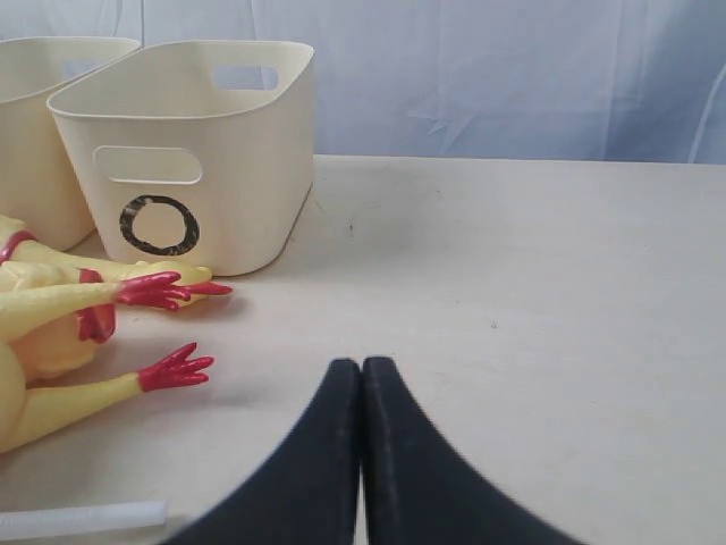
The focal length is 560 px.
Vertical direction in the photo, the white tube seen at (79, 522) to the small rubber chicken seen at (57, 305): up.
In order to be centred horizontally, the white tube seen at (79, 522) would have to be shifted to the right.
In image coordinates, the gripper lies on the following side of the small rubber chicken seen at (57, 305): right.
